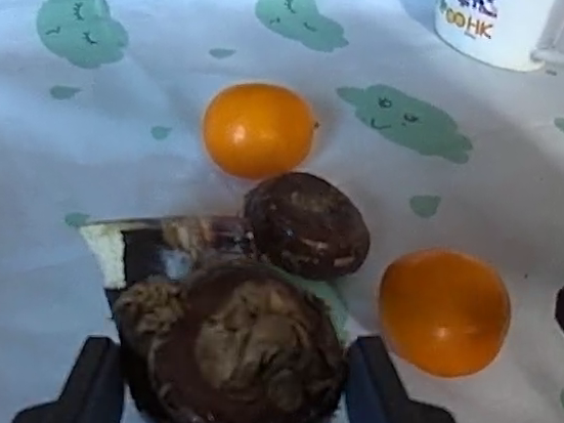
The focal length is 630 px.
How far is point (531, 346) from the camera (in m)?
0.178
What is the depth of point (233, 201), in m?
0.221
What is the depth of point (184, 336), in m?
0.109
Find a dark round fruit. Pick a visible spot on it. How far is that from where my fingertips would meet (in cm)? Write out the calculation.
Where the fingertips would meet: at (232, 358), depth ≈ 13.1 cm
Dark round fruit: at (304, 221), depth ≈ 18.3 cm
Ahead = object depth - fingertip depth = 18.3 - 13.1 = 5.2 cm
Right of the fingertips ≈ 2.1 cm
Down from the fingertips ≈ -2.7 cm
Distance = √(ahead² + right² + down²) = √(5.2² + 2.1² + (-2.7)²) = 6.2 cm
